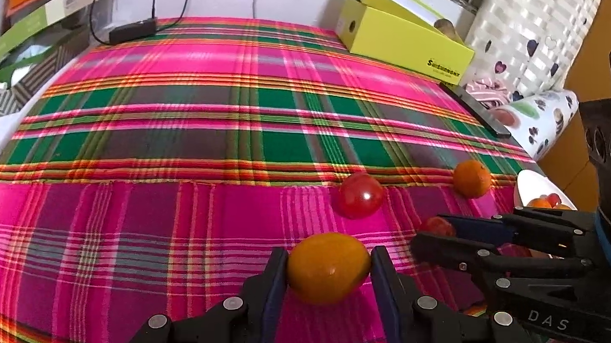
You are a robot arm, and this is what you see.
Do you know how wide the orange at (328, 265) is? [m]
0.036 metres
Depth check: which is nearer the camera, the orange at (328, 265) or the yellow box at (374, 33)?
The orange
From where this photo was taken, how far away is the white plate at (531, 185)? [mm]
256 millimetres
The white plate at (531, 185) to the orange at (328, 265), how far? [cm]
30.2 centimetres
